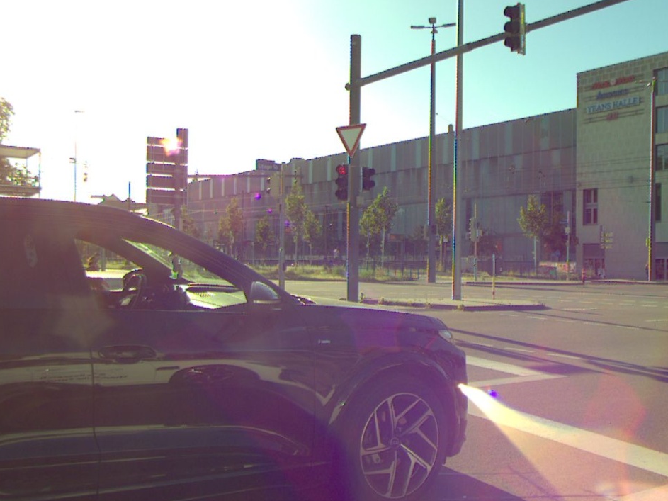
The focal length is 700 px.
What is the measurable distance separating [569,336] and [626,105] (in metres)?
65.1

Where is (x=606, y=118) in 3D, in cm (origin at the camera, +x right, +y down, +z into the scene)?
(2769, -1288, 7156)

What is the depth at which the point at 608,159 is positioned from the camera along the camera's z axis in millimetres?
71199

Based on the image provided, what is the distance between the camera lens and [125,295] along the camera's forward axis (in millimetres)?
4369

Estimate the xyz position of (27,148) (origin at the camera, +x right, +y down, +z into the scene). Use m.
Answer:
(-21.87, -7.00, 49.34)

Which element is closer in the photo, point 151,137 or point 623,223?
point 151,137

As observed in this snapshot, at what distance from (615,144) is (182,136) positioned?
171 feet

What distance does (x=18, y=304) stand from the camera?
2.83 m

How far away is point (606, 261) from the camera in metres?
71.4

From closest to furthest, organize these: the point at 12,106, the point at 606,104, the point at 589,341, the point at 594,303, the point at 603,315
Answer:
the point at 589,341 → the point at 603,315 → the point at 594,303 → the point at 12,106 → the point at 606,104

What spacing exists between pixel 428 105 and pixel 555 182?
132 ft

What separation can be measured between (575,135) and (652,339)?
67466mm

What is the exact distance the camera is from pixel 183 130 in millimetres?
33274

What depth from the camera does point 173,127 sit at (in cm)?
3302

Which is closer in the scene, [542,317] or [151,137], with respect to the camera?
[542,317]

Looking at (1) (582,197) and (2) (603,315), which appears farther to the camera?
(1) (582,197)

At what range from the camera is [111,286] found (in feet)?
15.2

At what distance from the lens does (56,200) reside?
3546 millimetres

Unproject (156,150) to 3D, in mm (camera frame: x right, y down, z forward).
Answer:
(-8370, -4495, 32526)

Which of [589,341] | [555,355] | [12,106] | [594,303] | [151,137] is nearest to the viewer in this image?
[555,355]

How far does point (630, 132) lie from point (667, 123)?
3.67 metres

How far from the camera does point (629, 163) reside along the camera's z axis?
69462 millimetres

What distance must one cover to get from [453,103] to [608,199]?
57039 mm
